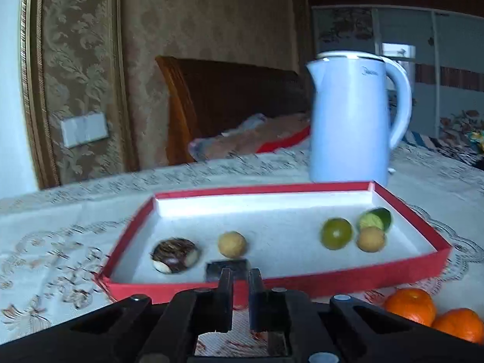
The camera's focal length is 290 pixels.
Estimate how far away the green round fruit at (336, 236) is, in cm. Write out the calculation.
Actual size ≈ 3.3 cm
Endpoints: (336, 217), (336, 249)
Apparent size = 249 - 217 = 32 px
Depth = focal length × actual size / apparent size = 290 × 3.3 / 32 = 29.9 cm
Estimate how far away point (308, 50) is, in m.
2.876
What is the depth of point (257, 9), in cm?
183.3
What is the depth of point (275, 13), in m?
2.108
